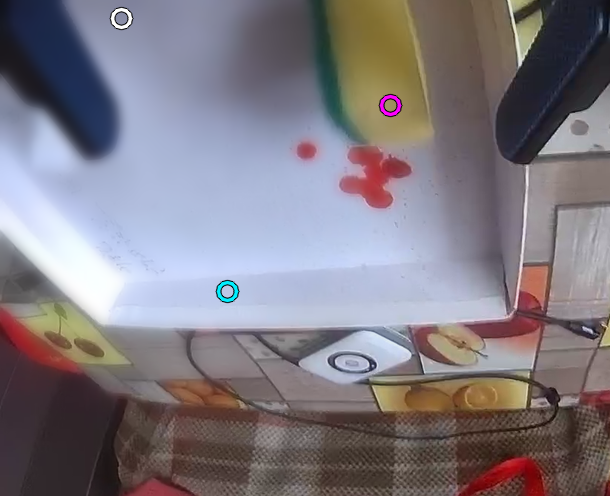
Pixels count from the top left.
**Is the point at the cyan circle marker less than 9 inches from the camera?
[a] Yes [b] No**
b

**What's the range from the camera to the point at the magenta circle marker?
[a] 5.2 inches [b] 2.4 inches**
a

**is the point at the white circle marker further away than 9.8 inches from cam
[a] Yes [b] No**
b

